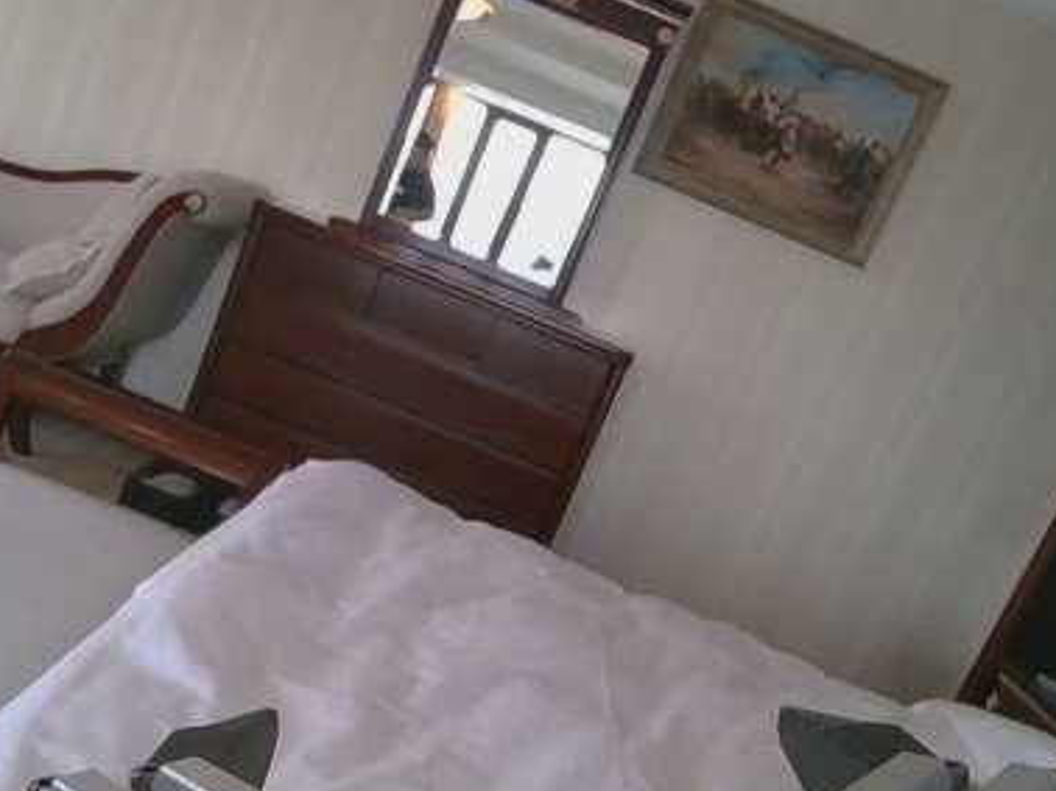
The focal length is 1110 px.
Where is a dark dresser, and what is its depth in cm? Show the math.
Position in the image: (358, 350)
Endpoints: (225, 307), (594, 437)
Span in pixels = √((594 − 225)² + (437 − 307)²) = 391 px
True span ≈ 111.0 cm
Depth = focal length × true span ÷ span in pixels = 1110 × 111.0 ÷ 391 = 315.1 cm
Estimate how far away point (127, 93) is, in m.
3.455
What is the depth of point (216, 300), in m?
3.408
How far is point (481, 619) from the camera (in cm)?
128.8
